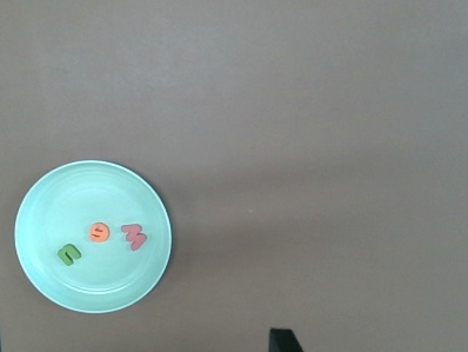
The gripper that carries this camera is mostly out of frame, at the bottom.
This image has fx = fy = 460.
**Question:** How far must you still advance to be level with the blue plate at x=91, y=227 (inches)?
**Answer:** About 16.6 inches

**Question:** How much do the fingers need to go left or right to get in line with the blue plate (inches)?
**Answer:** Left: 3.4 inches

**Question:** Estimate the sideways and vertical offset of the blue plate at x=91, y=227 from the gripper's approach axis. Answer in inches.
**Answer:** Left: 3.4 inches, then down: 2.5 inches

